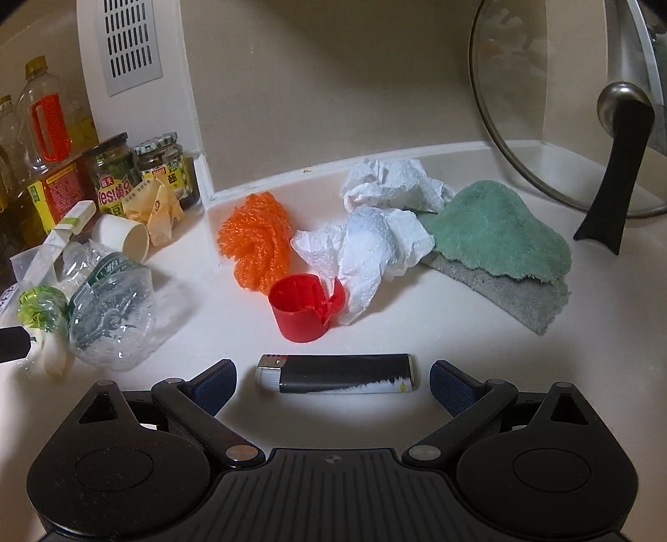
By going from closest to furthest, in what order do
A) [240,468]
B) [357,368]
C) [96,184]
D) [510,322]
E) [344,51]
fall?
1. [240,468]
2. [357,368]
3. [510,322]
4. [344,51]
5. [96,184]

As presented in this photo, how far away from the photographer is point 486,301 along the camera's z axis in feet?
0.628

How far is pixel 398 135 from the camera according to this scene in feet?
0.867

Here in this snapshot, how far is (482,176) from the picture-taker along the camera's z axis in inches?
12.62

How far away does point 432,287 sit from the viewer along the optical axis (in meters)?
0.208

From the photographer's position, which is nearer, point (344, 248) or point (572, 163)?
point (344, 248)

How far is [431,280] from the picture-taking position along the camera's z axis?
0.213m

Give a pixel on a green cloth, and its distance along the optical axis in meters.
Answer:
(496, 229), 0.180 meters

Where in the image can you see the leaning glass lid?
(555,109)

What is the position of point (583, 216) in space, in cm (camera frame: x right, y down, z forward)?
(31.0, -8.6, 27.5)

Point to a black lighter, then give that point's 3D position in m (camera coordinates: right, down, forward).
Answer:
(338, 373), at (0.005, 0.043, 0.152)

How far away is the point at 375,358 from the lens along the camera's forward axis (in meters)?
0.157

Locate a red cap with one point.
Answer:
(299,311)

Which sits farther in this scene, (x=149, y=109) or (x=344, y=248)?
(x=149, y=109)

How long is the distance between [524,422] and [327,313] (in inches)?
4.77

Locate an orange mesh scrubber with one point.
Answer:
(254, 242)

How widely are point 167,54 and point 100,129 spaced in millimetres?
137

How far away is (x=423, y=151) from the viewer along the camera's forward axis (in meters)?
0.278

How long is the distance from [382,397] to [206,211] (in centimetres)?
17.9

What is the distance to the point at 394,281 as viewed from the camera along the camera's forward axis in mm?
216

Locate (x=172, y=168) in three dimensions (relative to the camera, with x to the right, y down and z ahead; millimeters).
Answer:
(-187, -143, 323)

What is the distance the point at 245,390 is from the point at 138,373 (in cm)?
7.8
